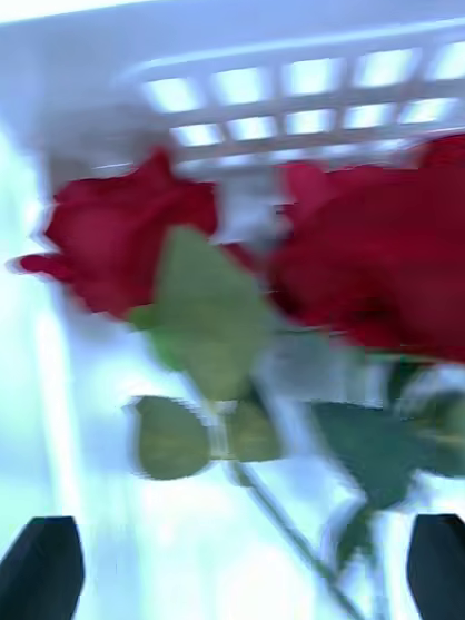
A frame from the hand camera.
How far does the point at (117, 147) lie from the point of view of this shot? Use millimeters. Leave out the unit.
197

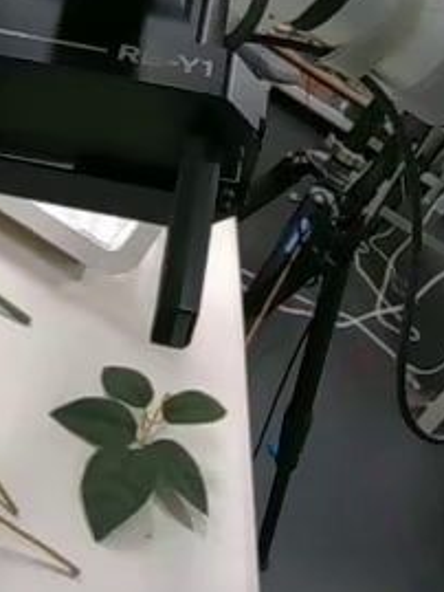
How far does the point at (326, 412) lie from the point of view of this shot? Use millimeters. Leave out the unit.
2603

